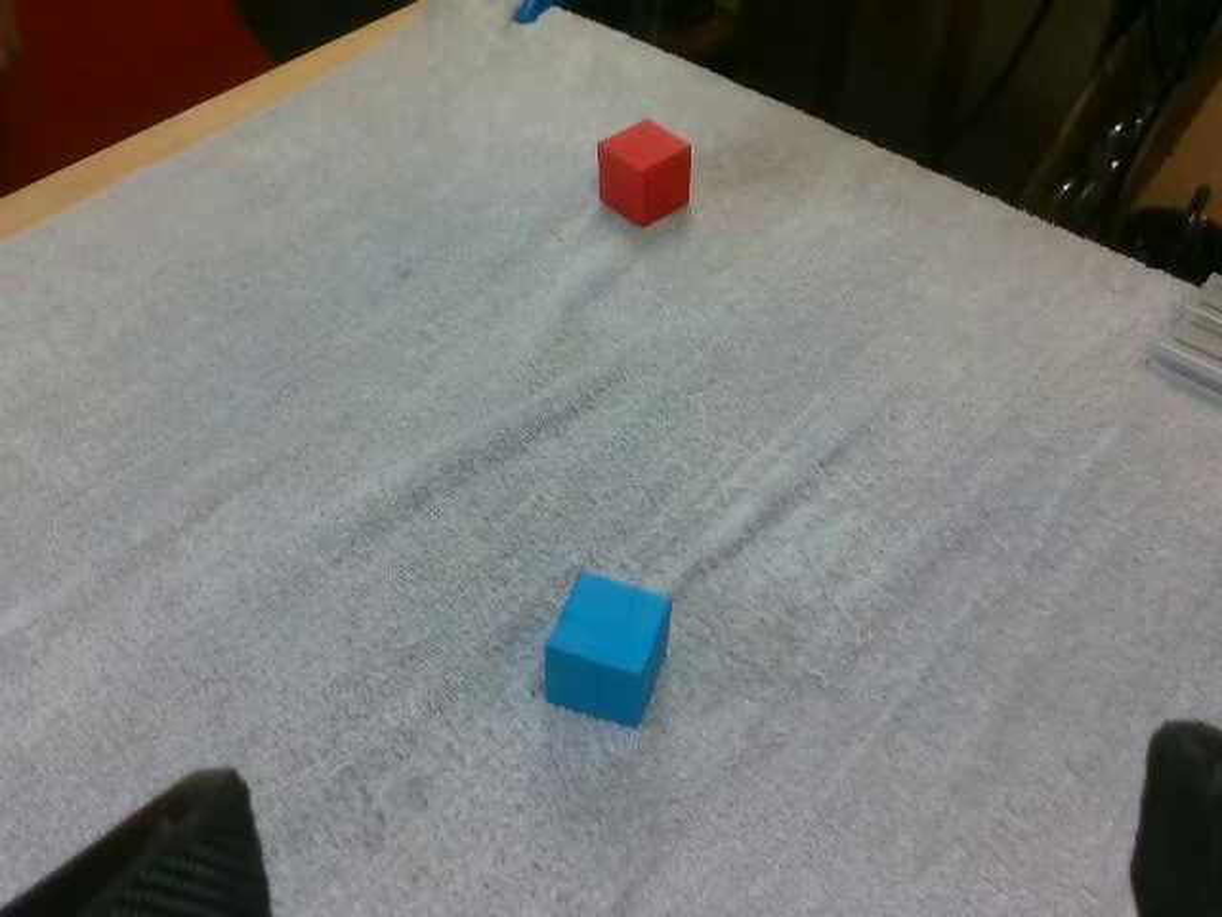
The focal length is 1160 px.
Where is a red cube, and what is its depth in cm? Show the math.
Position in the image: (644, 170)
Endpoints: (598, 172), (692, 172)
Apparent size = 692 - 598 = 94 px
Real size: about 5.0 cm
Distance = focal length * real size / apparent size = 1160 * 5.0 / 94 = 61.7 cm
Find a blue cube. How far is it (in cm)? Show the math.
Position in the image: (608, 648)
Endpoints: (585, 713), (626, 583)
Apparent size = sqrt((626 - 585)^2 + (713 - 583)^2) = 136 px
Real size: about 5.0 cm
Distance = focal length * real size / apparent size = 1160 * 5.0 / 136 = 42.6 cm
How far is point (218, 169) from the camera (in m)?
0.646
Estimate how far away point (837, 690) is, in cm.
44.5
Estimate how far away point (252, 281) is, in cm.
58.8
